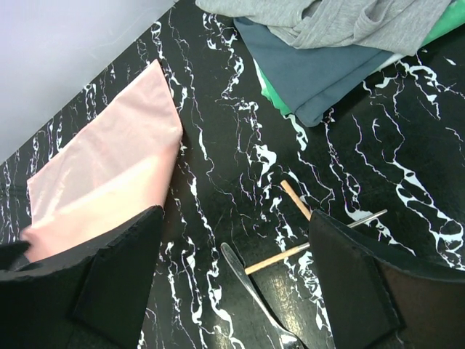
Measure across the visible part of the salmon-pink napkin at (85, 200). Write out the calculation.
Real span ≈ 30.1 cm
Opposite edges: (27, 256), (177, 114)
Span in the image = √((177 - 27)² + (256 - 114)²) = 207 px
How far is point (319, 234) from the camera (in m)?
0.13
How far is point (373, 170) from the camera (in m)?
0.31
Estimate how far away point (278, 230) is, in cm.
35.6
